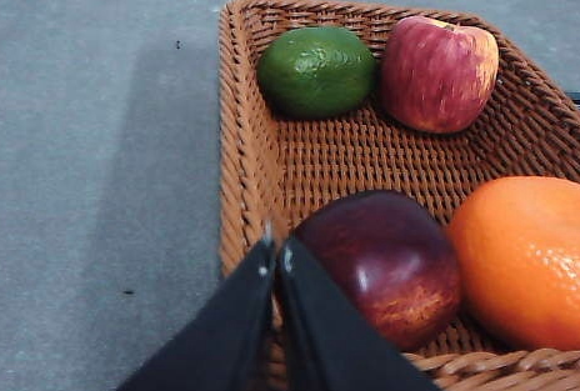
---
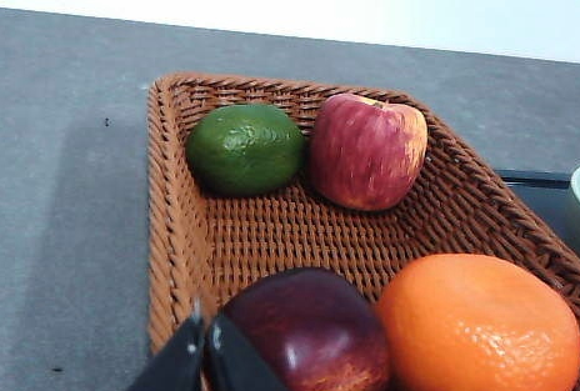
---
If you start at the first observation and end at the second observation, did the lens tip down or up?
up
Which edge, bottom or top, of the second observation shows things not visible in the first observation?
top
